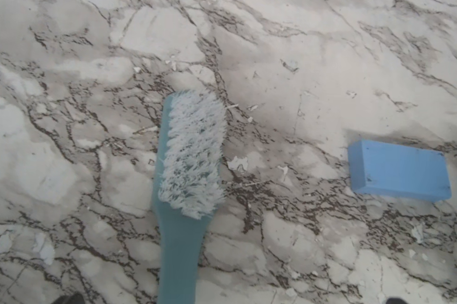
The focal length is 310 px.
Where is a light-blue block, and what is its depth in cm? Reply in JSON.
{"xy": [390, 169], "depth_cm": 19.1}
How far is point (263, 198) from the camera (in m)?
0.183
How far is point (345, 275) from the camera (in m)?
0.178
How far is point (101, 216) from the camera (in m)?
0.159
